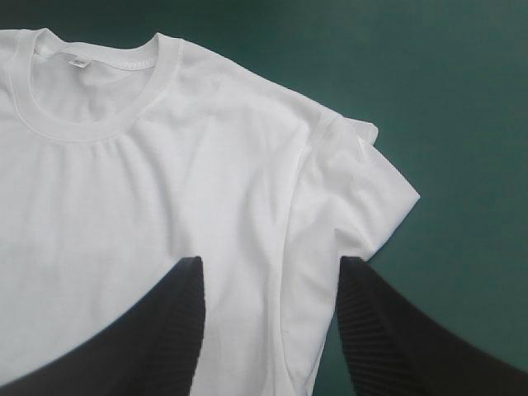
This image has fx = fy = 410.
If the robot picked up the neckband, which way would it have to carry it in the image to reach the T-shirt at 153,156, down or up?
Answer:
down
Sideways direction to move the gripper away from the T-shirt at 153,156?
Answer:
right
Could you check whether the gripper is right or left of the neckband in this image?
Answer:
right
